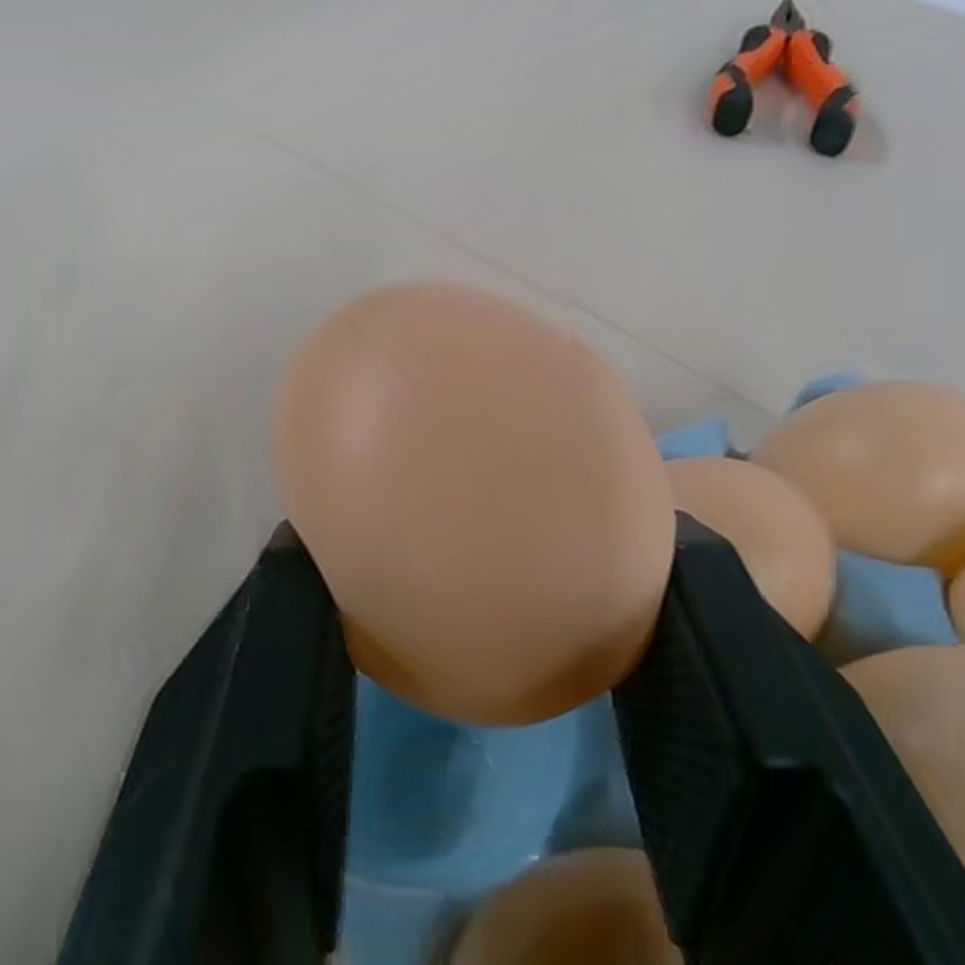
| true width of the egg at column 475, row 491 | 0.033 meters |
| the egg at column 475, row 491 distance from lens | 0.068 meters |
